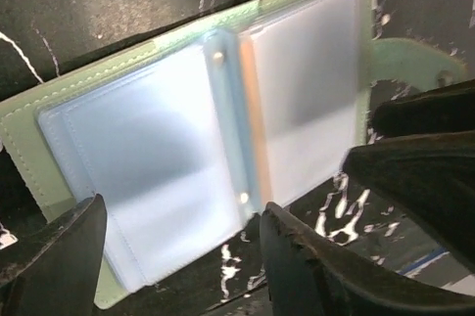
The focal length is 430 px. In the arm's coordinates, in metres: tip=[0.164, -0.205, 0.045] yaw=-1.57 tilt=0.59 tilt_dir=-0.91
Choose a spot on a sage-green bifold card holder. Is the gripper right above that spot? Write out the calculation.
Sage-green bifold card holder: at (204, 125)
Spot straight below the gripper: (150, 169)
Gap right in the picture: about 0.025 m
Gap up in the picture: about 0.014 m
Picture right, in the arm's axes = (cos(yaw), sin(yaw)) = (cos(-1.57), sin(-1.57)) = (0.001, -1.000)
Picture up, in the arm's axes = (-sin(yaw), cos(yaw)) = (1.000, 0.001)
Move = gap right * picture right + gap up * picture up = 0.025 * (0.001, -1.000) + 0.014 * (1.000, 0.001) = (0.014, -0.025) m
Target = tip + move = (0.164, -0.205) + (0.014, -0.025) = (0.178, -0.230) m
Distance to move = sqrt(0.014^2 + (-0.025)^2) = 0.029 m
Lined up (within 0.02 m)? 0.029 >= 0.02, so no
